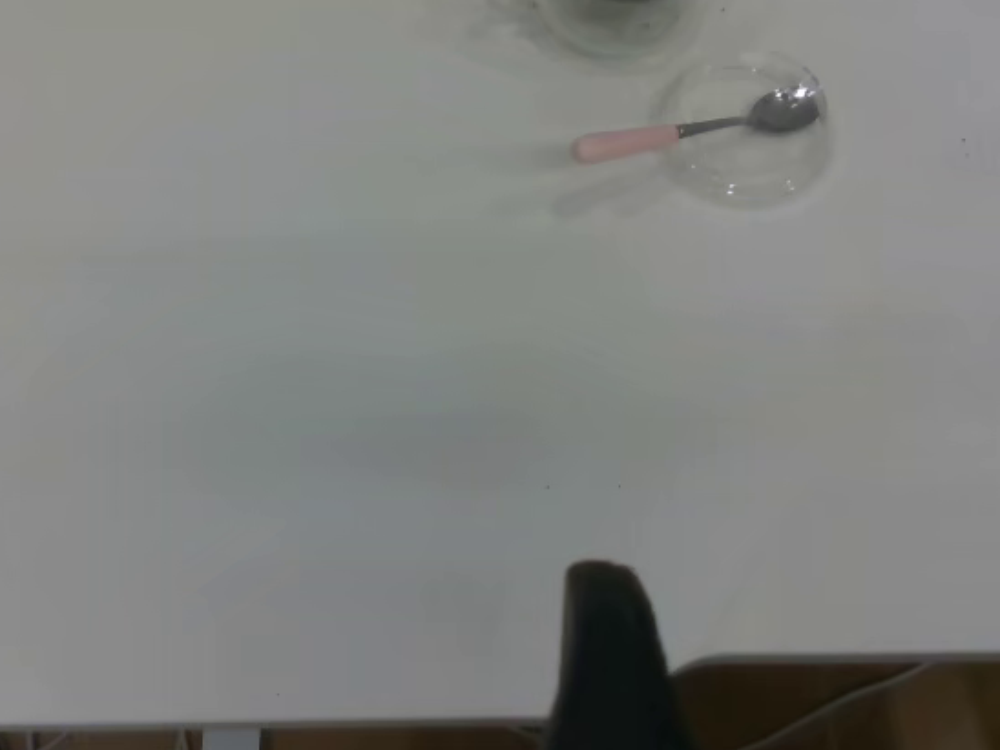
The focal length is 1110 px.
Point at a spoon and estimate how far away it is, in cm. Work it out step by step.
Pixel: (783, 112)
Endpoints: (578, 160), (816, 103)
Span in pixels = sqrt((816 - 578)^2 + (160 - 103)^2) = 245 px
Real span ≈ 12.6 cm
Depth = focal length * real span / span in pixels = 1110 * 12.6 / 245 = 57.1 cm
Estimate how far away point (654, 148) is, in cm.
56.6
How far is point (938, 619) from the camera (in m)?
0.469
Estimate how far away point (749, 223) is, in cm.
54.7
